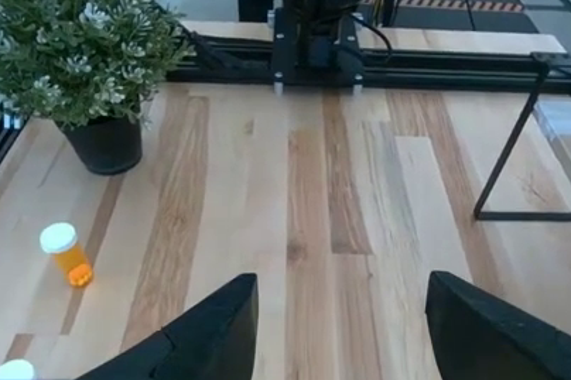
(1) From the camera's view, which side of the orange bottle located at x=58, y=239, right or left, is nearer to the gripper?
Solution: right
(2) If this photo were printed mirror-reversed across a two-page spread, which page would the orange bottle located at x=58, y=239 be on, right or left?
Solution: right
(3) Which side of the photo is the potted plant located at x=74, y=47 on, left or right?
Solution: left
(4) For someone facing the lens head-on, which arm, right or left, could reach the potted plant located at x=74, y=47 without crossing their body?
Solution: right
